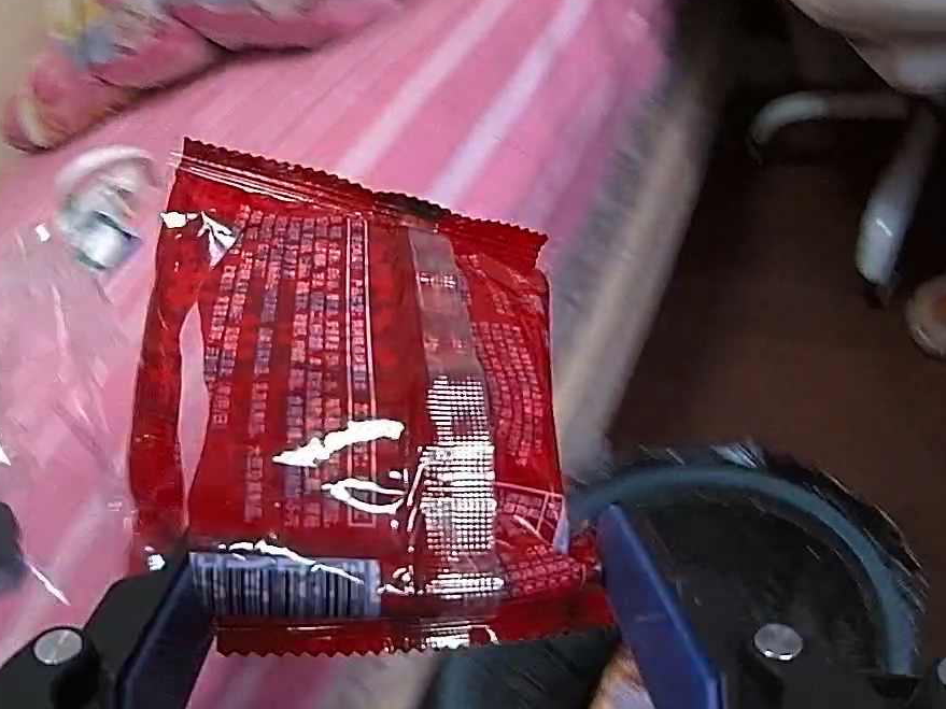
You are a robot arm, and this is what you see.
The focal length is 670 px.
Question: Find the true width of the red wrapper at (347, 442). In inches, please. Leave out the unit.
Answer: 3

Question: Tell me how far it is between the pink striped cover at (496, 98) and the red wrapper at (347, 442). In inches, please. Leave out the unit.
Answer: 18

